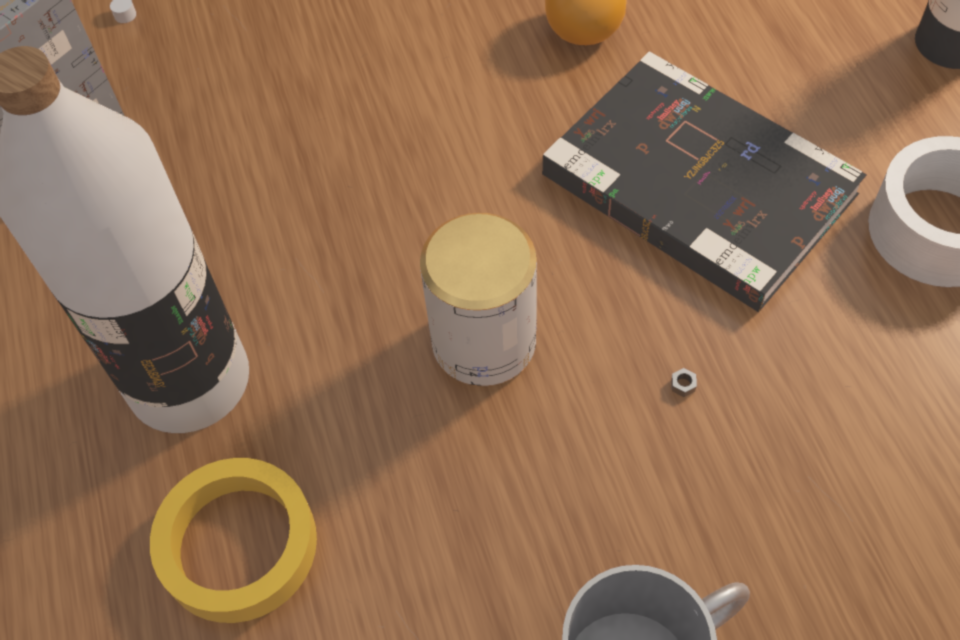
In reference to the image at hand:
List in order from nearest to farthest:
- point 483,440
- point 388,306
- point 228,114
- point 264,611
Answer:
point 264,611, point 483,440, point 388,306, point 228,114

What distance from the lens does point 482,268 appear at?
28.03 inches

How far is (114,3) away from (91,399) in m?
0.38

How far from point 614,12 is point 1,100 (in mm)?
523

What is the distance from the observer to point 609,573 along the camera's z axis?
63.2 centimetres

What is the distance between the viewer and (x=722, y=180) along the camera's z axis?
847 millimetres

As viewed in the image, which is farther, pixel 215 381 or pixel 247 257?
pixel 247 257

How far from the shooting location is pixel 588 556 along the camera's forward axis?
0.73m

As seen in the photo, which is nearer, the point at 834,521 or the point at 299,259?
the point at 834,521

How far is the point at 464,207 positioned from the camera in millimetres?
873

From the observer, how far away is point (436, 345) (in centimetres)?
77.5

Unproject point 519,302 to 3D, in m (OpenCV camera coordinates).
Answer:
(0.025, -0.011, 0.714)

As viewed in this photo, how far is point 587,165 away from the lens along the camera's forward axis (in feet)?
2.82

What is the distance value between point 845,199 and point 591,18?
24.8 centimetres

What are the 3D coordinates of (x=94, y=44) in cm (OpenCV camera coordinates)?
(-33.2, -23.8, 97.9)

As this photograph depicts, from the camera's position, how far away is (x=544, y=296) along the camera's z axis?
2.720ft

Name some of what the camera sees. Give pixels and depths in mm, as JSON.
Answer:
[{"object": "can", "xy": [480, 297], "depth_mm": 701}, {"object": "cap", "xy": [123, 10], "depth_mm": 981}]

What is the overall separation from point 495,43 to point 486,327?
339 millimetres
